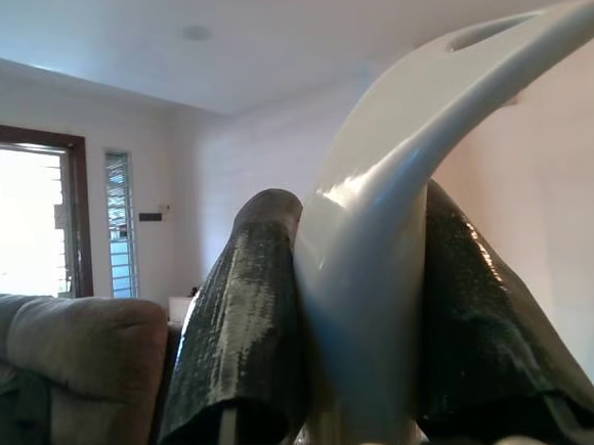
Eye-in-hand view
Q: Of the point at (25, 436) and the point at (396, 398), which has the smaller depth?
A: the point at (396, 398)
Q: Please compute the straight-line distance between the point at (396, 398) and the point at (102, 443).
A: about 104 centimetres
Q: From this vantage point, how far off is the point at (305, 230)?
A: about 6 centimetres
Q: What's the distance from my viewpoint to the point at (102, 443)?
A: about 90 centimetres
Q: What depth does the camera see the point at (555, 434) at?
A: about 6 centimetres
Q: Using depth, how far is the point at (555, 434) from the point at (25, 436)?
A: about 112 centimetres
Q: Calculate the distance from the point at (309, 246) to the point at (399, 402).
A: about 3 centimetres
